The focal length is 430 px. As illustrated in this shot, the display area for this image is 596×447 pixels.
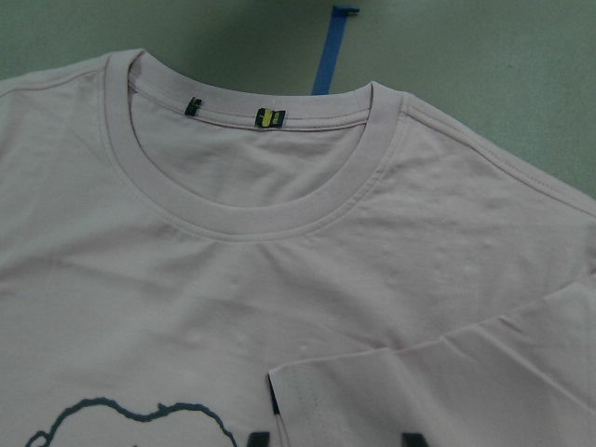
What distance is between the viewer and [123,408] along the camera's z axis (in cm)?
22.1

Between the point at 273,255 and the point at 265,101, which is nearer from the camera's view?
the point at 273,255

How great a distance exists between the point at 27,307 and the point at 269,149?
164 mm

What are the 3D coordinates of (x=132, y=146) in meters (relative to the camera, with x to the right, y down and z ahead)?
(-0.103, -0.047, 0.266)

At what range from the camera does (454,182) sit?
0.234m

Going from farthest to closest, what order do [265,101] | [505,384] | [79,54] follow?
[79,54] > [265,101] > [505,384]

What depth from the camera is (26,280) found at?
0.811ft

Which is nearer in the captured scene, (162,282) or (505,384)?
(505,384)

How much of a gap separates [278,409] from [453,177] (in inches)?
5.95

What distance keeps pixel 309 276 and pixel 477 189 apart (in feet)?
0.332

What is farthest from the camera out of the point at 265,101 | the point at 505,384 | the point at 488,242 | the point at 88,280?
the point at 265,101

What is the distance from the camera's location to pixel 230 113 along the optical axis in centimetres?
26.4

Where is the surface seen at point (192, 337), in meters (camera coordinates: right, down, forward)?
(-0.056, 0.061, 0.227)

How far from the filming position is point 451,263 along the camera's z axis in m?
0.222

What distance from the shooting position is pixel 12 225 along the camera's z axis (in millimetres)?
259

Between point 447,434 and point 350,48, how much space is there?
220 mm

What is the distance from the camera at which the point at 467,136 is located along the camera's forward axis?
0.239 metres

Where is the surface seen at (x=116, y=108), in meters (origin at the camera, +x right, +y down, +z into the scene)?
(-0.117, -0.073, 0.275)

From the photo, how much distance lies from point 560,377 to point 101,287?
0.782 feet

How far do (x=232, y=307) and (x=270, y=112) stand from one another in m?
0.117

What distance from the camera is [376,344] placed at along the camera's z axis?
8.43 inches

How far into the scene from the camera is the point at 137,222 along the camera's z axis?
9.85 inches

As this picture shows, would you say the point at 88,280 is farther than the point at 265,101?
No
